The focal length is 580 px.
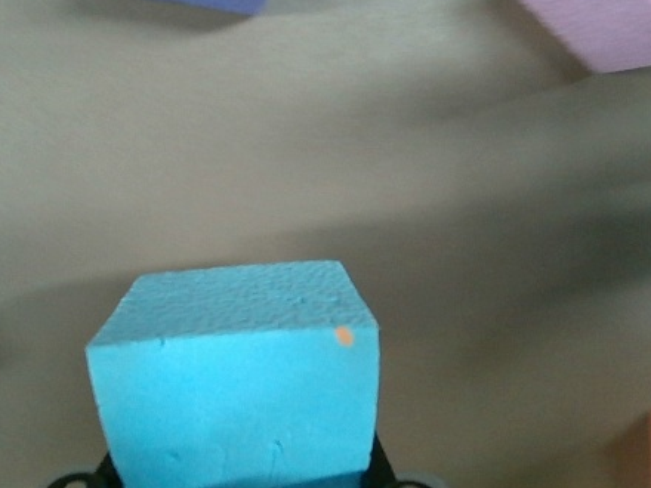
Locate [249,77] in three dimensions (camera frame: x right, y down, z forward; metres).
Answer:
(-0.032, -0.069, 0.236)

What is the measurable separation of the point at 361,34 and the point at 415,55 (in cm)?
2.5

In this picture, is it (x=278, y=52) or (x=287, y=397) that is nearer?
(x=287, y=397)

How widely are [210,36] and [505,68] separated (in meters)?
0.13

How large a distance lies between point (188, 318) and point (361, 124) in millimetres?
151

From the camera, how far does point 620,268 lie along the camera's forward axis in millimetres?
297

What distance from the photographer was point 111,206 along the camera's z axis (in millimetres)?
233

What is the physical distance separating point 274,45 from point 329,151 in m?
0.05

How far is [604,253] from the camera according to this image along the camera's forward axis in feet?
0.96

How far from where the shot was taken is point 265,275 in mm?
159

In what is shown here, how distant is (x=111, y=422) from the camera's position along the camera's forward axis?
115 millimetres

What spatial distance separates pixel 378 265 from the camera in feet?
0.87

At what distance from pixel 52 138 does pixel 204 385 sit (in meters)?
0.15

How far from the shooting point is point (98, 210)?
232 millimetres

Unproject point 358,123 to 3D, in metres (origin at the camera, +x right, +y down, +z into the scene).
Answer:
(0.014, -0.052, 0.251)

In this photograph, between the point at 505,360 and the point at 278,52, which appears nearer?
the point at 278,52

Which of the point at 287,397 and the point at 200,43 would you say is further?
the point at 200,43

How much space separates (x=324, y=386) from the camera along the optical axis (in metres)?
0.12

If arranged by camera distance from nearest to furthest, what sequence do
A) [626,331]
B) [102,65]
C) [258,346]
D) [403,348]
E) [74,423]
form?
[258,346], [102,65], [74,423], [403,348], [626,331]

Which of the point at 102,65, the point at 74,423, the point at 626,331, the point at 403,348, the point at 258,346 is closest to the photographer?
the point at 258,346

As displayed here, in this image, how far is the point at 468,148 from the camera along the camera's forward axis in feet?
0.87

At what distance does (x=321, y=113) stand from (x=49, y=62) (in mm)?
111

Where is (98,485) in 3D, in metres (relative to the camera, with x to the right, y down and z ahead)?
(-0.047, 0.050, 0.116)
